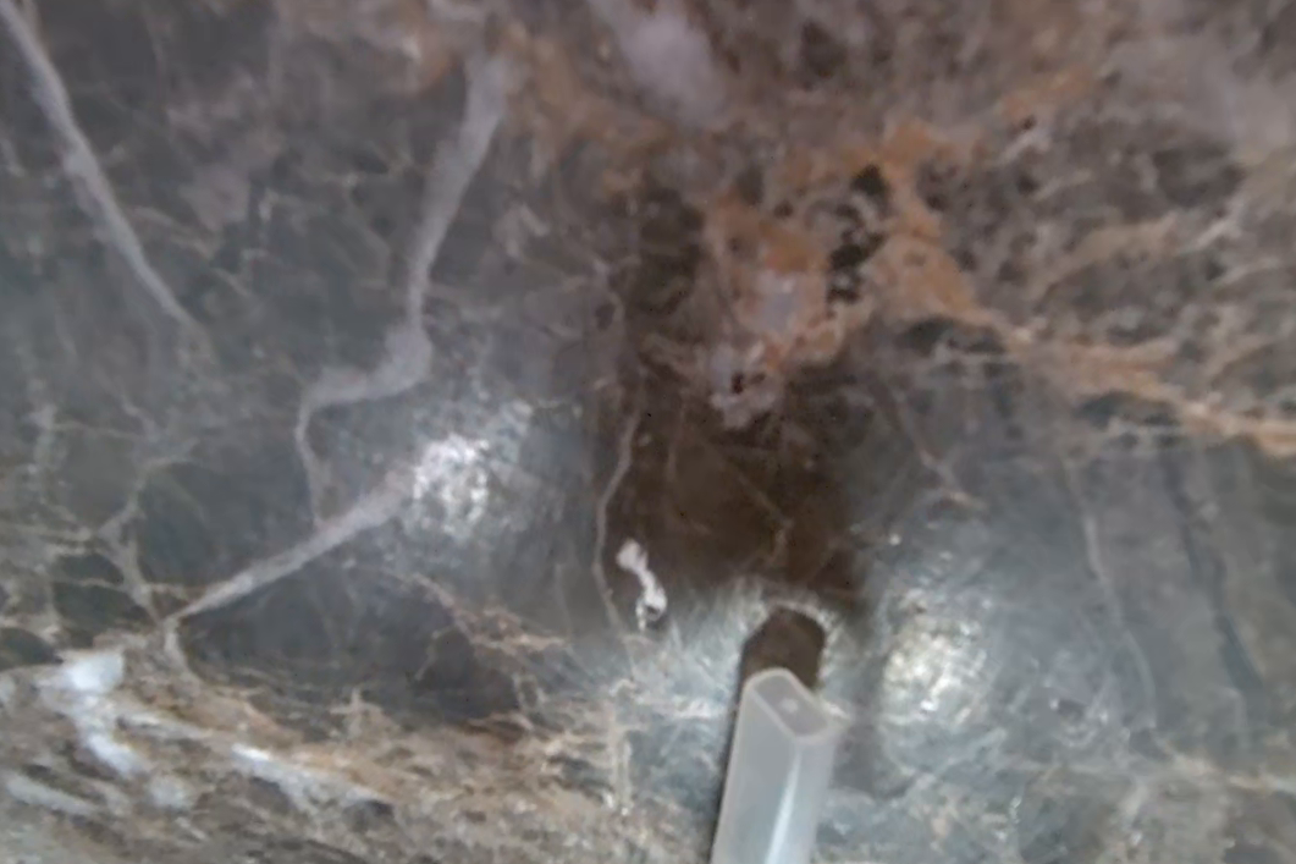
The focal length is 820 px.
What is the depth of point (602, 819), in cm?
11.1
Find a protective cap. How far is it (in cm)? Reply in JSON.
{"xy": [787, 731], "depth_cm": 9.2}
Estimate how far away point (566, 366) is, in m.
0.083
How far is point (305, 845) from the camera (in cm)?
11.5
